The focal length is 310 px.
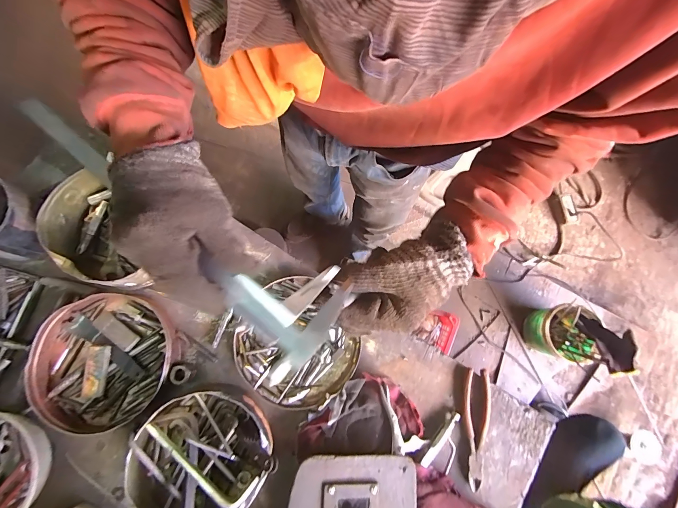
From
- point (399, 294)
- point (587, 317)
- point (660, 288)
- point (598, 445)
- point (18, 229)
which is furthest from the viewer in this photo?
point (660, 288)

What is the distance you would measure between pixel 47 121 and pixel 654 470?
1792mm

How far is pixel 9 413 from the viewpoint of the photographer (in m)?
0.435

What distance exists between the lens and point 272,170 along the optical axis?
1322mm

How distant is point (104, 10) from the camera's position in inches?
9.84

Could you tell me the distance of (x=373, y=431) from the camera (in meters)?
0.487

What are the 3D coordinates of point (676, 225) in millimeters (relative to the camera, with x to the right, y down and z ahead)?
(1310, -109, 1217)

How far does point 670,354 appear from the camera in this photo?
1.152 meters

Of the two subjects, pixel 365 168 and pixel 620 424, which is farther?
pixel 620 424

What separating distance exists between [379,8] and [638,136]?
0.897 ft

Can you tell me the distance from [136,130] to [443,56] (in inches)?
9.48

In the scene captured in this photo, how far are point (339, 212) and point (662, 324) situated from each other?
1281 mm

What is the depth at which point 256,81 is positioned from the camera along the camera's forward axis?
0.907ft

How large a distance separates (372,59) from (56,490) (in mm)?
677

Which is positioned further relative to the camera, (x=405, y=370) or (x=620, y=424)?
(x=620, y=424)

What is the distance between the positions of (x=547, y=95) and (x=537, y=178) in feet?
0.306

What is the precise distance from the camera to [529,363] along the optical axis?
115.8cm

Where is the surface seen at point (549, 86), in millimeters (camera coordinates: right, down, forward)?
(150, -119, 223)

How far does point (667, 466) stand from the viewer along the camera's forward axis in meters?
1.066

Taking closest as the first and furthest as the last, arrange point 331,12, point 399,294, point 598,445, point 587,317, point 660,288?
point 331,12, point 399,294, point 598,445, point 587,317, point 660,288

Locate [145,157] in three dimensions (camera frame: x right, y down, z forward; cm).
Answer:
(-15.0, -7.4, 24.3)

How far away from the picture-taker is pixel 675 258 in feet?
4.047
